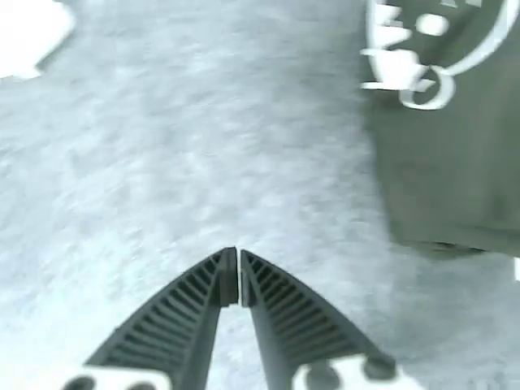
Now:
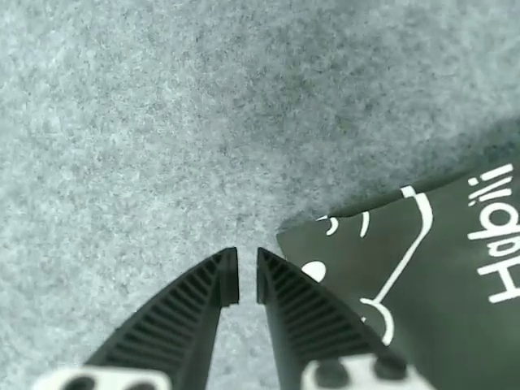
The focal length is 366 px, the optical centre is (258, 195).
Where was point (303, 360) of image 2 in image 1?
on the gripper
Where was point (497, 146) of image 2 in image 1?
out of view
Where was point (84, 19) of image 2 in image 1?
out of view
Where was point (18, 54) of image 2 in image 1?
out of view
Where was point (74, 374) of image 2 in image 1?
on the gripper
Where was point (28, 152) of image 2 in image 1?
out of view
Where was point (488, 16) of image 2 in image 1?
out of view
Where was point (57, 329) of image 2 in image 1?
[131, 67]
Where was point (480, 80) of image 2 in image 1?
out of view
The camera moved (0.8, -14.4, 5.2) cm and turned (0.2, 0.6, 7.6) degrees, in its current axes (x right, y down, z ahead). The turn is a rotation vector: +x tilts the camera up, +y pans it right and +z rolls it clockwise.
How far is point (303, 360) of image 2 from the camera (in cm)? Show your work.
In image 1: it moves with the camera, so can't triangulate
Depth by eye ≈ 8.1 cm
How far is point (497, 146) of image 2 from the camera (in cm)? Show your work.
In image 1: out of view, so can't triangulate
Depth by eye ≈ 16.7 cm
